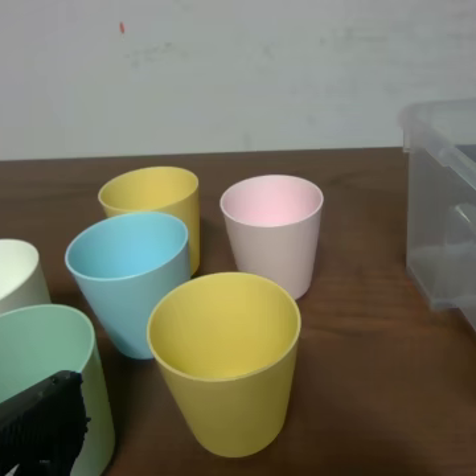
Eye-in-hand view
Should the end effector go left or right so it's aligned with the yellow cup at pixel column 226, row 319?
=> left
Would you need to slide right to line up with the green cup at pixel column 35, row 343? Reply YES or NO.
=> NO
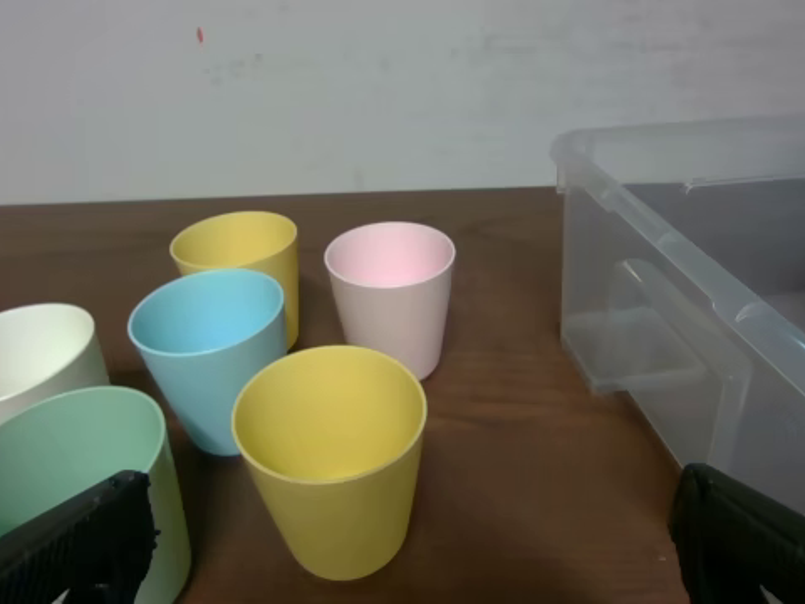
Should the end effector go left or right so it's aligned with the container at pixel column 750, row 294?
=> right
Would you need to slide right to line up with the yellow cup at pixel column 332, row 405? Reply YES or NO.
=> NO
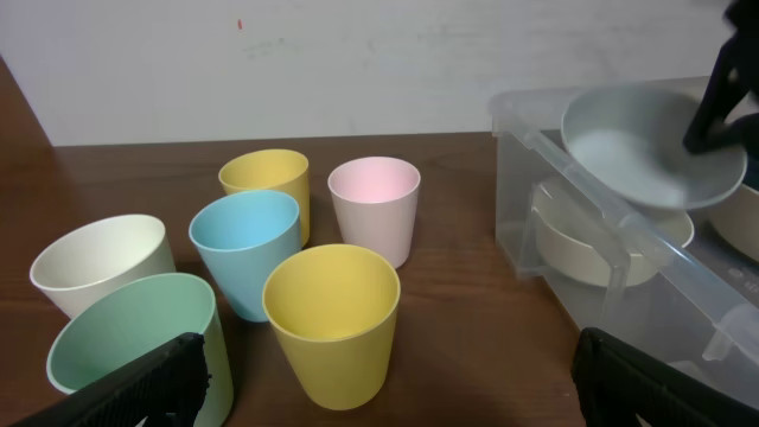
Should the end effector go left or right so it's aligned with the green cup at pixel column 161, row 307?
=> left
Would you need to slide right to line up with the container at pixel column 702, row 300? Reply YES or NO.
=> YES
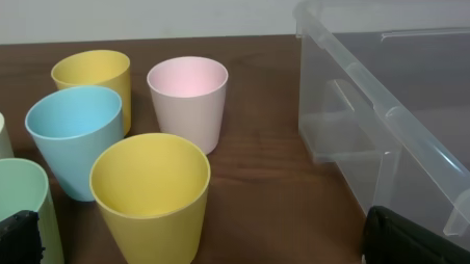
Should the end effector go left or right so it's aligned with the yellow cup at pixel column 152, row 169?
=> left
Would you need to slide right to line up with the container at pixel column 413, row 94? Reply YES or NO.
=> YES
